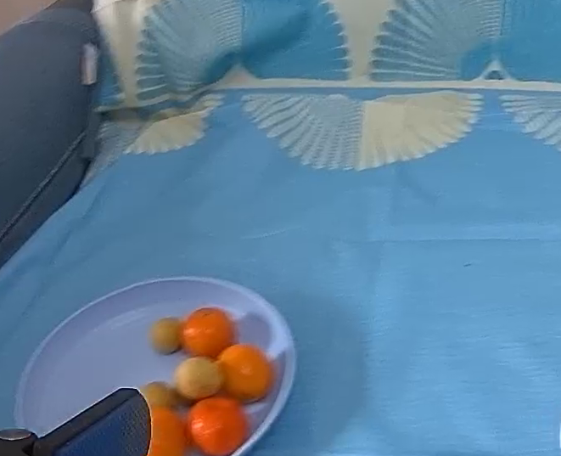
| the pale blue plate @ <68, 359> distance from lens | 442 millimetres |
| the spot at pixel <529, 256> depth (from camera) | 459 millimetres |
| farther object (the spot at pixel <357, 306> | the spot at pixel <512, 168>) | the spot at pixel <512, 168> |
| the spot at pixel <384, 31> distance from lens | 673 millimetres |
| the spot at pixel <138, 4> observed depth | 701 millimetres |
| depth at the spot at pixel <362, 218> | 538 millimetres |
